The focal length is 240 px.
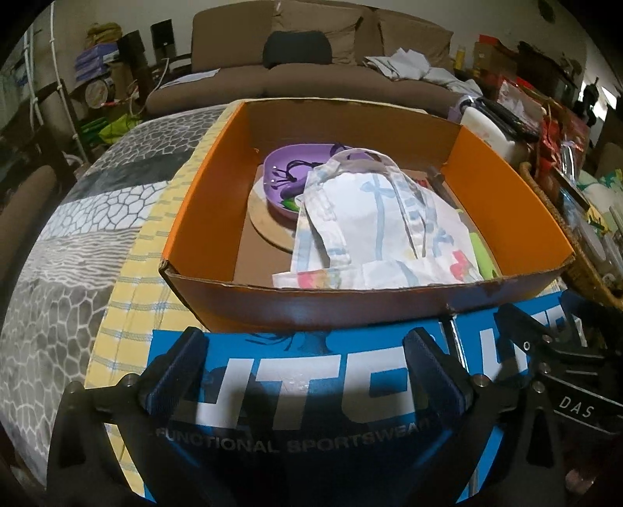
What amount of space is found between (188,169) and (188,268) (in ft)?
0.859

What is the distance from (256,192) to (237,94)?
2.982 ft

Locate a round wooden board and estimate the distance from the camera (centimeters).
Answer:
(264, 226), 23.5 centimeters

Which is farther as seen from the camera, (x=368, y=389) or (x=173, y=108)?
(x=173, y=108)

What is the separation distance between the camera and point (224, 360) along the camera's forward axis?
10.2 cm

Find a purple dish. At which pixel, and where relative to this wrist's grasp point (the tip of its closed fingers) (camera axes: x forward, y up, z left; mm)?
[288,172], offset (140, 138, 21)

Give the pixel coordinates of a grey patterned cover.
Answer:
(78,234)

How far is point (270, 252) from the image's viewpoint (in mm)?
216

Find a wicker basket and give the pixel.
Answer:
(584, 265)

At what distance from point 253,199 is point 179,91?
3.462 ft

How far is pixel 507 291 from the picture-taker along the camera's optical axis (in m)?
0.112

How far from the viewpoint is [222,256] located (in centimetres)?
17.1

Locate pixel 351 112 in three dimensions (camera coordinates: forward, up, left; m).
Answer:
(0.242, 0.173, -0.052)

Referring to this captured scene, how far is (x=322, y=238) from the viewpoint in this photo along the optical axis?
17.9 centimetres

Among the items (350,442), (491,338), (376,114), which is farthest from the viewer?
(376,114)

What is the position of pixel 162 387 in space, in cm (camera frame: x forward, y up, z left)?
(6.1, -4.2, 4.8)

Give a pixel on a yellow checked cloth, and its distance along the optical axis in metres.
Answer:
[132, 281], 0.193 metres

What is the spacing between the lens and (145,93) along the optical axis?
799 millimetres

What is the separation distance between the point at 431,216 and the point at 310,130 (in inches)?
6.87

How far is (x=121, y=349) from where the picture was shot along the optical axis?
15.1 cm

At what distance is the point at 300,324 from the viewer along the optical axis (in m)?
0.114

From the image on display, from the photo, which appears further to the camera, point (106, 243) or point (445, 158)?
point (445, 158)

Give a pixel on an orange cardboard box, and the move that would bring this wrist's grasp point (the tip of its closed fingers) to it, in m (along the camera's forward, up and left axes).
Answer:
(187, 218), offset (-0.016, 0.056, 0.063)
